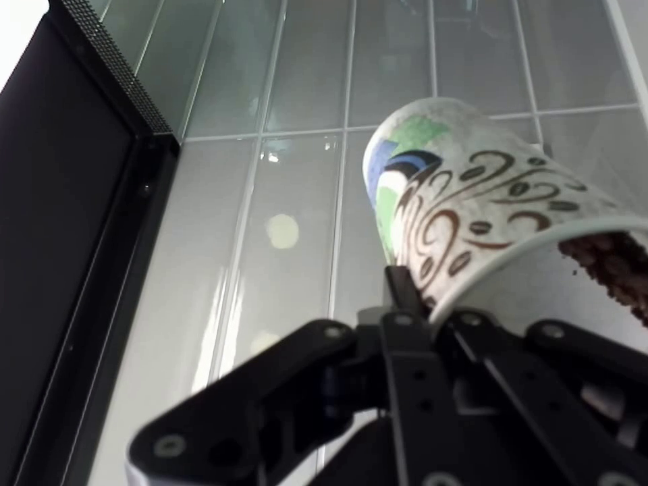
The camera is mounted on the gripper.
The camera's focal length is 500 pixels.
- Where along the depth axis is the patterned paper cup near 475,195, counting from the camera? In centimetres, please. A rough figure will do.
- Maybe 14 cm.
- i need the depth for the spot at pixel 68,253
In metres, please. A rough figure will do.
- Estimated at 0.46 m.
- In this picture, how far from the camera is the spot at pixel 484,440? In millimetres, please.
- 88 mm or so.
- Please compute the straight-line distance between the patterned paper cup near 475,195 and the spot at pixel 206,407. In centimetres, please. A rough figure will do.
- Looks like 9 cm.
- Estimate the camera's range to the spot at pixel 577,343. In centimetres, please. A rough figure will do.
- About 12 cm.
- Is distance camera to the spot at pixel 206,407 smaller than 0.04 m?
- no
